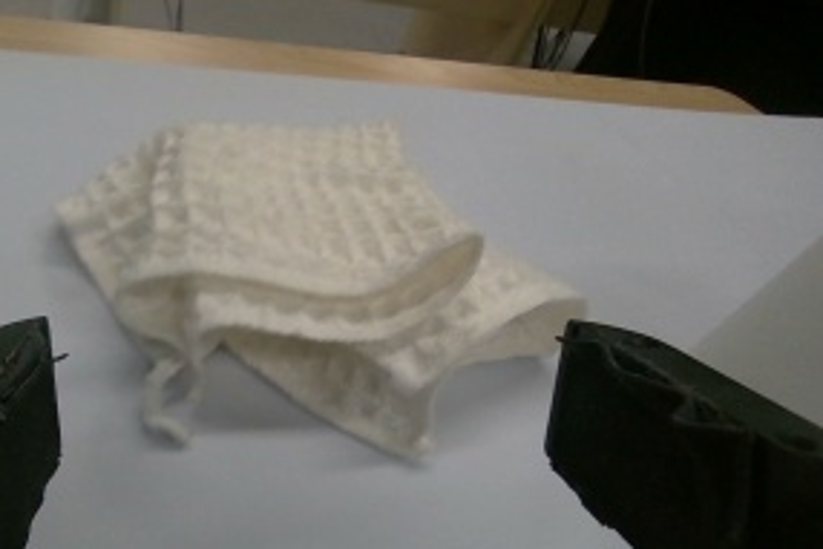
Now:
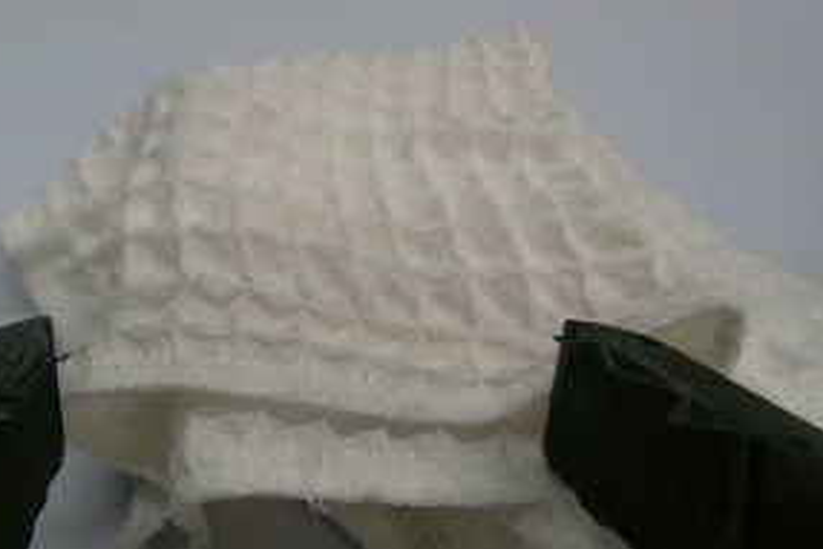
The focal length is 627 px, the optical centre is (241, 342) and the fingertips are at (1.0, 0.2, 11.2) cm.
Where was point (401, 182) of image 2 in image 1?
[310, 197]
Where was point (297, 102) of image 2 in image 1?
[248, 149]
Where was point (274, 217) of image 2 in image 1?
[240, 202]
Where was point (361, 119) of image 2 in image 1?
[287, 163]
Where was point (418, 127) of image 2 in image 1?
[321, 171]
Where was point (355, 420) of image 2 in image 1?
[287, 299]
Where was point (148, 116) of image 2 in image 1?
[159, 146]
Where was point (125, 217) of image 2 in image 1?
[151, 198]
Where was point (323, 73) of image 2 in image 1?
[264, 135]
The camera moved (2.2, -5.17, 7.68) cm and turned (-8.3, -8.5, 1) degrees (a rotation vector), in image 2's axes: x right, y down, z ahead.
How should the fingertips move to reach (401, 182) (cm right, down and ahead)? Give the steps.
In image 1: (310, 197)
Lens distortion: small
With the camera's turn undone = (310, 197) rotated by (8.3, 8.5, -1) degrees = (409, 89)
Shift in y = 89 - 182 = -93 px
Pixels from centre = 89 - 342 = -253 px
Depth = (focal length * move down - pixels from centre * move ahead) / shift = (627 * (-5.17) - (-253) * 7.68) / (-93) = (-3241.59 - (-1943.04)) / (-93) = -1298.55 / (-93) = 14.0 cm
Right of the camera = (x - centre x) * depth / focal length = (401 - 241) * 14.0 / 627 = 3.6 cm
Down from the camera = (y - centre y) * depth / focal length = (182 - 342) * 14.0 / 627 = -3.6 cm
From the fingertips = (right, down, depth) - fingertips = (3.6, -3.6, 14.0) - (1.0, 0.2, 11.2) = (2.6, -3.8, 2.8) cm
Would the fingertips close on that exact spot? no
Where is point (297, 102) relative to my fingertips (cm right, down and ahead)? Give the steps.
In image 1: (248, 149)
Lens distortion: small
With the camera's turn undone = (248, 149) rotated by (8.3, 8.5, -1) degrees = (341, 40)
Shift in y = 40 - 102 = -62 px
Pixels from centre = 40 - 342 = -302 px
Depth = (focal length * move down - pixels from centre * move ahead) / shift = (627 * (-5.17) - (-302) * 7.68) / (-62) = (-3241.59 - (-2319.36)) / (-62) = -922.23 / (-62) = 14.9 cm
Right of the camera = (x - centre x) * depth / focal length = (297 - 241) * 14.9 / 627 = 1.3 cm
Down from the camera = (y - centre y) * depth / focal length = (102 - 342) * 14.9 / 627 = -5.7 cm
From the fingertips = (right, down, depth) - fingertips = (1.3, -5.7, 14.9) - (1.0, 0.2, 11.2) = (0.3, -5.9, 3.7) cm
Would the fingertips close on that exact spot? no
